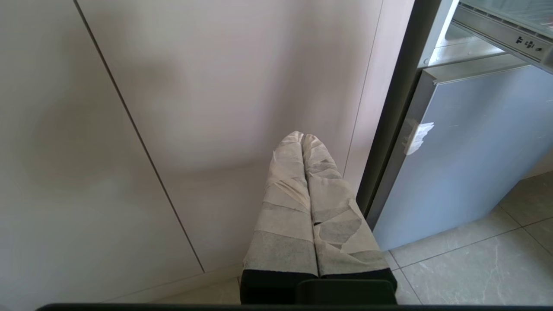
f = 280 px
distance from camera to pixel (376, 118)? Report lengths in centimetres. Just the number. 67.9
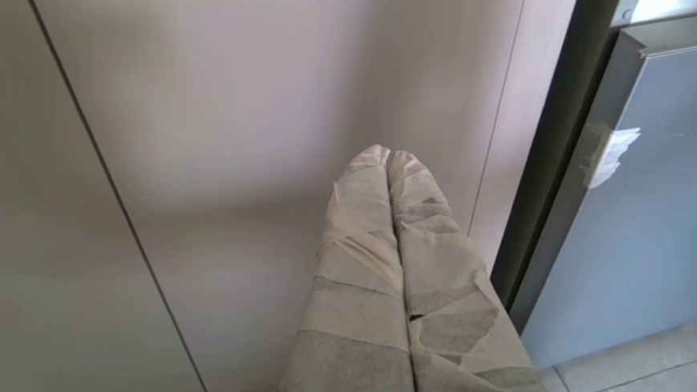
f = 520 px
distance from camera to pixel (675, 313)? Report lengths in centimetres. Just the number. 112.0
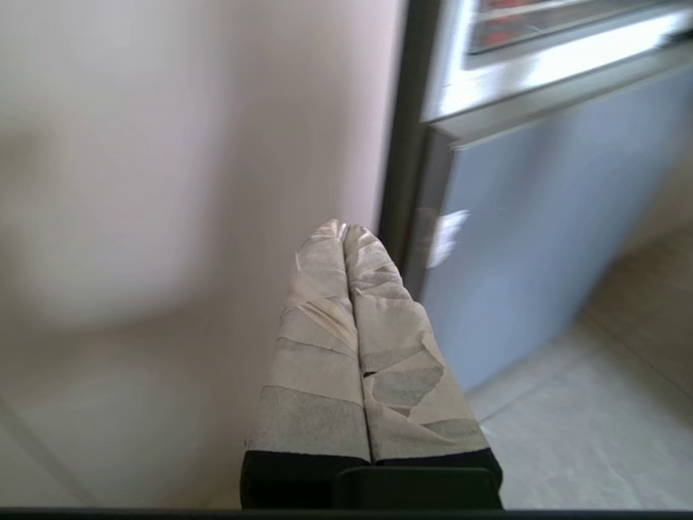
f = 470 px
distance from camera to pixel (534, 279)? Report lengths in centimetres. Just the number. 92.8
